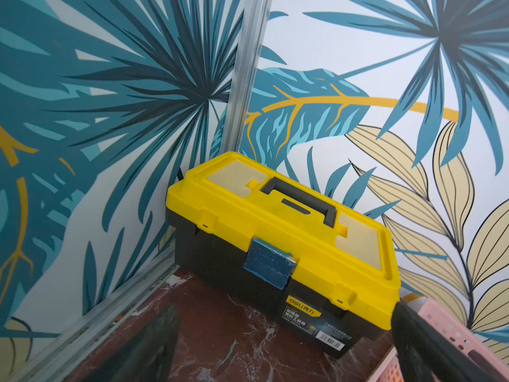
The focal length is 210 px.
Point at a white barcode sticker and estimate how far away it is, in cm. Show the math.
Position in the image: (327, 338)
Opposite edges: (317, 333), (342, 347)
Apparent size = sqrt((342 - 317)^2 + (347 - 333)^2) = 29 px
Actual size ≈ 4.2 cm
Distance from the camera = focal length * actual size / apparent size = 210 * 4.2 / 29 = 30.4 cm
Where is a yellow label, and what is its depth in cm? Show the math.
Position in the image: (293, 301)
Opposite edges: (287, 298), (319, 316)
Apparent size = sqrt((319 - 287)^2 + (316 - 298)^2) = 37 px
Actual size ≈ 5.3 cm
Distance from the camera = focal length * actual size / apparent size = 210 * 5.3 / 37 = 30.1 cm
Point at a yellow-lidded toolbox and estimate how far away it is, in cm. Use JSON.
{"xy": [289, 250], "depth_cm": 28.8}
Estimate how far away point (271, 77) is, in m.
0.43
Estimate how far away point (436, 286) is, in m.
0.48
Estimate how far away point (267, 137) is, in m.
0.48
